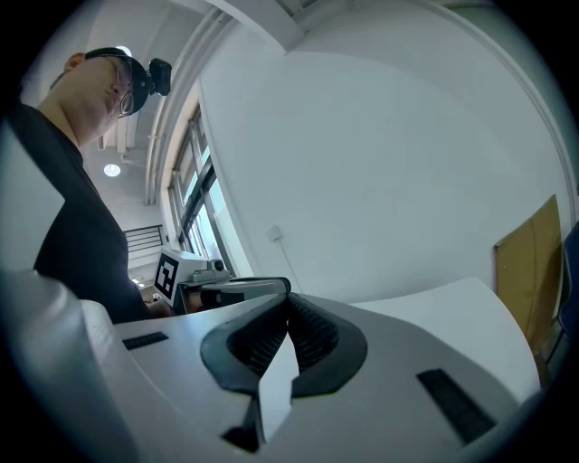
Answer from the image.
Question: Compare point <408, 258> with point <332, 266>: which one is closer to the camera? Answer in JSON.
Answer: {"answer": "point <408, 258>"}

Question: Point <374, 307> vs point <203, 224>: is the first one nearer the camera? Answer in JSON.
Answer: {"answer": true}

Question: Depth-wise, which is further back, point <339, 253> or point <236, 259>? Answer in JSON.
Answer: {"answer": "point <236, 259>"}

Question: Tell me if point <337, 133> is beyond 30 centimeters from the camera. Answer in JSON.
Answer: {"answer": true}

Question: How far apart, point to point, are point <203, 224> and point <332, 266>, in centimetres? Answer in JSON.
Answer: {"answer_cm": 235.7}

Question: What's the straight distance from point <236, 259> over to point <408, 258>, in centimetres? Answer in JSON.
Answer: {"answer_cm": 181.7}

